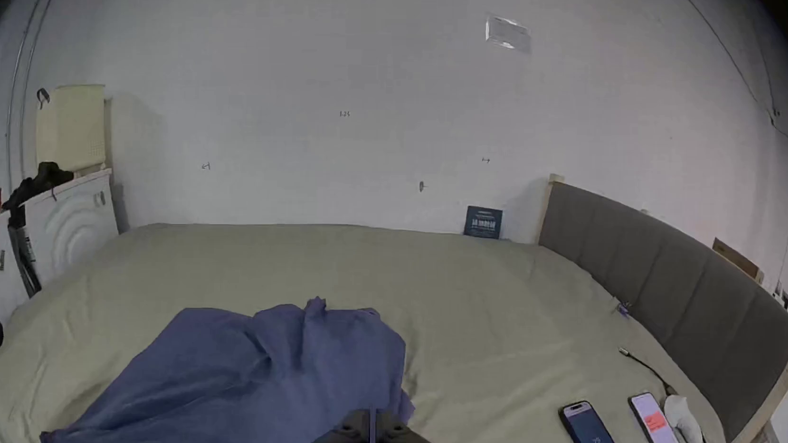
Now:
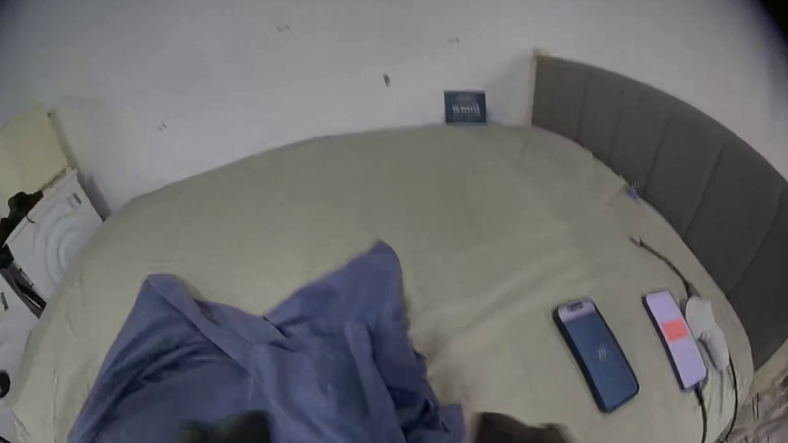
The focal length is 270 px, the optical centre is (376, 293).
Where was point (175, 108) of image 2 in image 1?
[224, 153]
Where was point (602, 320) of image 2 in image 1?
[596, 416]
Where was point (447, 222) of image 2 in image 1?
[472, 329]
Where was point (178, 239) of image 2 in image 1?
[209, 284]
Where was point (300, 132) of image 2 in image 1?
[333, 215]
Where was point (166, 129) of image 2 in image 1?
[209, 169]
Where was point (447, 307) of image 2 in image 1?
[475, 402]
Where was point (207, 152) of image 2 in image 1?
[242, 206]
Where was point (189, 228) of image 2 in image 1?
[221, 277]
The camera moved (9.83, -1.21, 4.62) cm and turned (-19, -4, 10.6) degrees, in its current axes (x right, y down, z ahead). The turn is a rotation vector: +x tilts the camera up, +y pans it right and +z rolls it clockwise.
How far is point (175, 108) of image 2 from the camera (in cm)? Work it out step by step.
Same point in image 1: (224, 153)
Lens distortion: too large to triangulate
Depth by eye ≈ 74.2 cm
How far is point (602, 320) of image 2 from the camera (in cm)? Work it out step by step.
Same point in image 1: (596, 416)
Lens distortion: too large to triangulate
Depth by eye ≈ 27.7 cm
